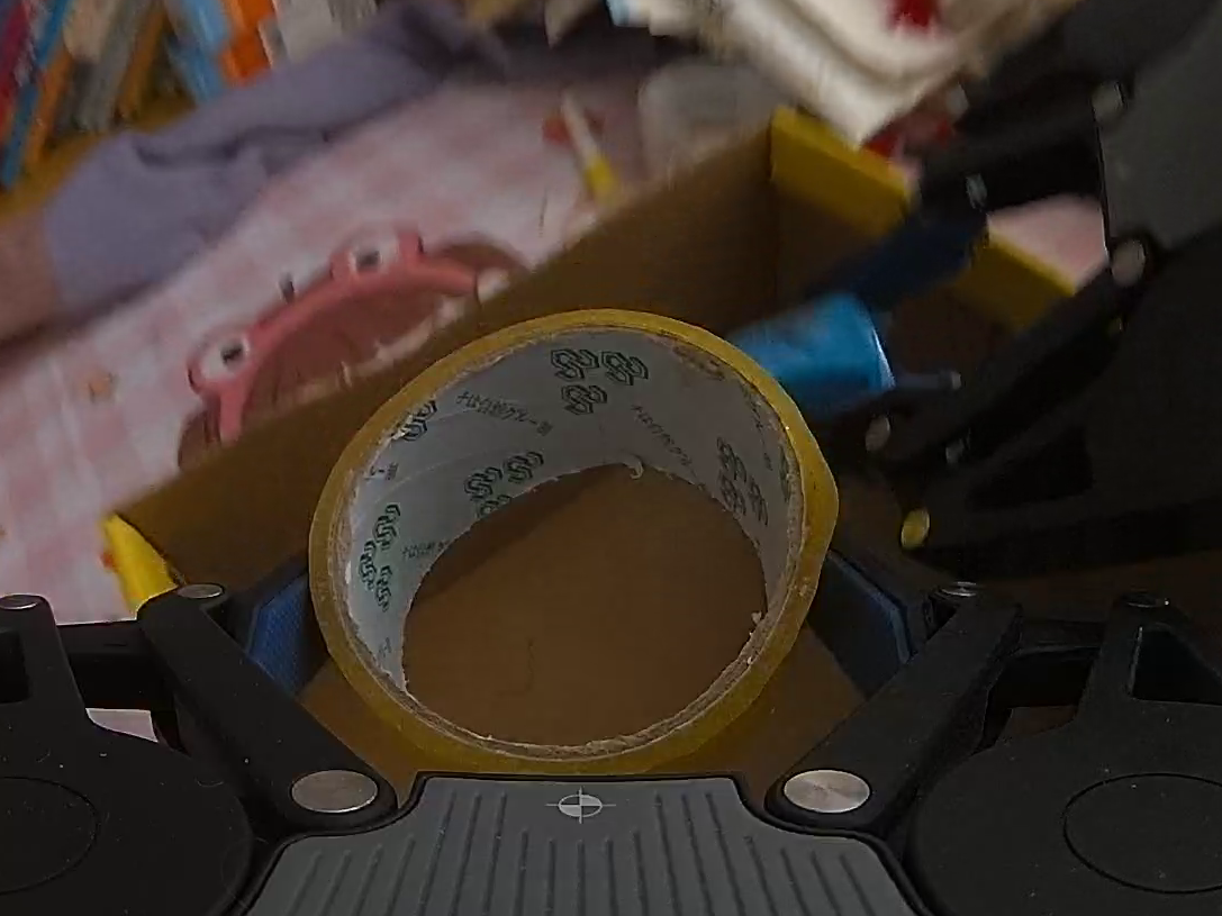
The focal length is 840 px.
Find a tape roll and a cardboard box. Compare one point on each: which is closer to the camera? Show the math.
Tape roll: pixel (539, 401), depth ≈ 15.3 cm
Cardboard box: pixel (533, 629), depth ≈ 27.3 cm
Compare the depths: 15.3 < 27.3
Closer to the camera: tape roll
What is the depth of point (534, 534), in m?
0.298
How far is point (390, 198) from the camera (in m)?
0.463
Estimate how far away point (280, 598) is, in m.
0.108
